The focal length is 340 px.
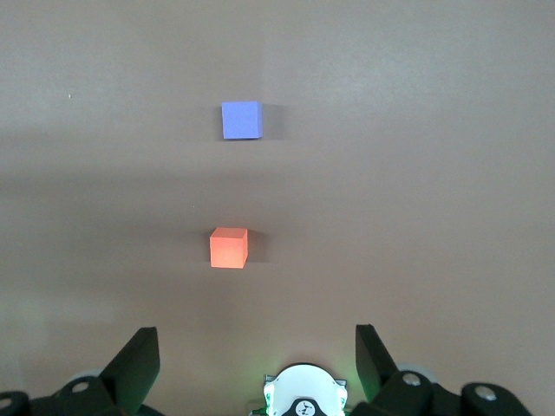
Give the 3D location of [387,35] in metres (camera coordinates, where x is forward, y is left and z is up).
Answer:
(0.559, -0.181, 0.292)

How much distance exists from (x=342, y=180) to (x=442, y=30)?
298 millimetres

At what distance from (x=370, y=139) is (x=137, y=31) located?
45.8 cm

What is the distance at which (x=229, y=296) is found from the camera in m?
0.718

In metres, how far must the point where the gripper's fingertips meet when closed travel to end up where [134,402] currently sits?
0.060

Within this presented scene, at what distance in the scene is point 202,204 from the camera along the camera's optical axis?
668 millimetres

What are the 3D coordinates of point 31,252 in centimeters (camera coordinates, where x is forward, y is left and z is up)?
(73.0, 54.5, -9.5)

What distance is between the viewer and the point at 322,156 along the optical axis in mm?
623

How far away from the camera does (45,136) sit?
2.153 ft

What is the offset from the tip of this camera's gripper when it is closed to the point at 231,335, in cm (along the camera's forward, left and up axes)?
(58.1, 9.7, -22.2)

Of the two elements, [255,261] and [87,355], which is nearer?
[255,261]

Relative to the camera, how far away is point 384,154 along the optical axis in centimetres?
61.2

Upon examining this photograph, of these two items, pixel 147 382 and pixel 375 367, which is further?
pixel 147 382

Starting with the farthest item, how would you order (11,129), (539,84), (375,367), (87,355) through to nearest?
1. (87,355)
2. (11,129)
3. (539,84)
4. (375,367)

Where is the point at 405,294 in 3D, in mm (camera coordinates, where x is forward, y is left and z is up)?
(683, -257, -174)

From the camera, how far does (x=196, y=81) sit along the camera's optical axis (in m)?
0.605

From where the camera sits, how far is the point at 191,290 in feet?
2.371

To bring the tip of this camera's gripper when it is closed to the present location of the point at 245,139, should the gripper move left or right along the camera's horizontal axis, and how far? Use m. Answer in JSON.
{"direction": "left", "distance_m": 0.052}

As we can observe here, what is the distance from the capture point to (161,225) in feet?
2.256

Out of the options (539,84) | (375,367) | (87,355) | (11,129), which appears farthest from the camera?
(87,355)

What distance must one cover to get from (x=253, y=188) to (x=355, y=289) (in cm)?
29.2

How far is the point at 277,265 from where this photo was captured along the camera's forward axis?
0.690m

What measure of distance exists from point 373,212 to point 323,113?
21.0cm

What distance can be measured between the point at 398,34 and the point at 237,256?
0.479 m

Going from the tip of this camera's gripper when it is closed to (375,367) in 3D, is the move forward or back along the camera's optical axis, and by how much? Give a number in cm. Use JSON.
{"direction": "back", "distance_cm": 4.9}

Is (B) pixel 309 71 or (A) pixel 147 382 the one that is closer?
(A) pixel 147 382

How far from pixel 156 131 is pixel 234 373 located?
1.845 feet
